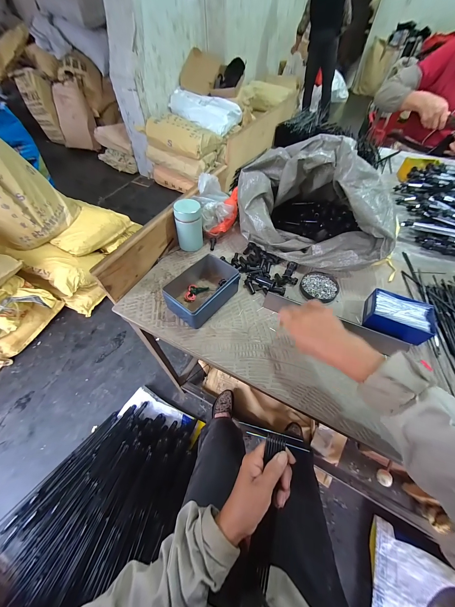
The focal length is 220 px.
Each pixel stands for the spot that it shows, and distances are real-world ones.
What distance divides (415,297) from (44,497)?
1.54 meters

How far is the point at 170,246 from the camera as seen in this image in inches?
23.30

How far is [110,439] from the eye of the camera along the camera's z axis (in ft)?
3.26

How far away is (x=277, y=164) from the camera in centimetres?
51.5

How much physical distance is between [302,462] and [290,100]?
1438mm

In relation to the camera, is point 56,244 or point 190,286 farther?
point 56,244

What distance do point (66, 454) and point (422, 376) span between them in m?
1.42

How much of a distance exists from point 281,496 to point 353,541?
3.031 feet

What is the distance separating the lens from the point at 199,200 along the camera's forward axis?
584mm

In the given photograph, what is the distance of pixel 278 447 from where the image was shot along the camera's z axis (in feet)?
1.06

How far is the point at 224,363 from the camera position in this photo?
0.41 metres

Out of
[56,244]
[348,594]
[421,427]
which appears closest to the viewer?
[421,427]

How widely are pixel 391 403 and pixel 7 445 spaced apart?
1637 mm

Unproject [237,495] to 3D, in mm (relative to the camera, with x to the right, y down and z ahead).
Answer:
(13, 261, 295)

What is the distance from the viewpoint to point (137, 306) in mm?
489

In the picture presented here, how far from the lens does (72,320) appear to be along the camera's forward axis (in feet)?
4.94

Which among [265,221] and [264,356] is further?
[265,221]

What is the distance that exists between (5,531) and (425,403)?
5.085 feet

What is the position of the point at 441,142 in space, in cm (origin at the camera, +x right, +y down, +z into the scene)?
(105.4, -79.3, 107.0)

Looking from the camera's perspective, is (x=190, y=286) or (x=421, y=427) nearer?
(x=421, y=427)

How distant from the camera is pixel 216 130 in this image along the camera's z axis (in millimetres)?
2347

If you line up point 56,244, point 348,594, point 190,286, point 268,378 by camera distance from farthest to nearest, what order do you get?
point 56,244 > point 348,594 > point 190,286 > point 268,378

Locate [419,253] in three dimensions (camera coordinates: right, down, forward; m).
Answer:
(0.542, -0.143, 0.616)
